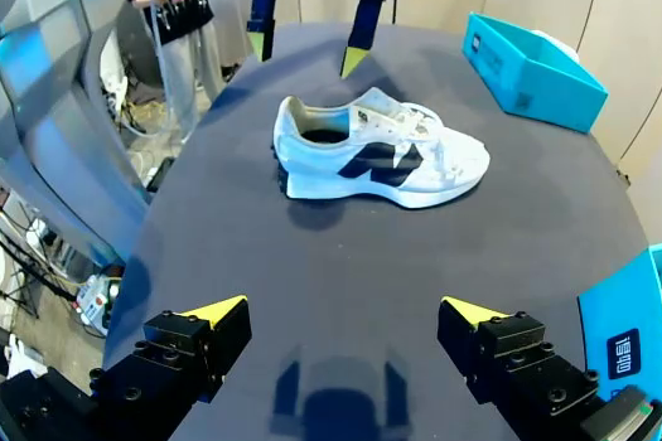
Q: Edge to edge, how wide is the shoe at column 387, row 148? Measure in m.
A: Maybe 0.125 metres.
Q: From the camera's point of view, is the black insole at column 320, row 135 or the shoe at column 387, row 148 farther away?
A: The black insole.
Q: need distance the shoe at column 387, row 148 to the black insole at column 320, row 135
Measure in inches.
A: approx 3.9 inches
